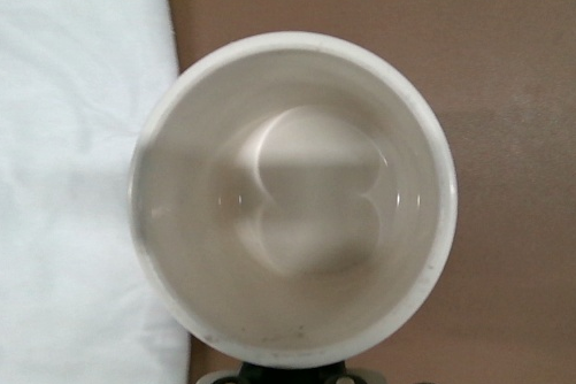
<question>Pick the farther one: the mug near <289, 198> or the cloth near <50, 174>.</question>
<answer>the cloth</answer>
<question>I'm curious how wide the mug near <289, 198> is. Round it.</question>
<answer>about 9 centimetres</answer>
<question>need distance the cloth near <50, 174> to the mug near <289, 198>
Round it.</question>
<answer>about 16 centimetres</answer>
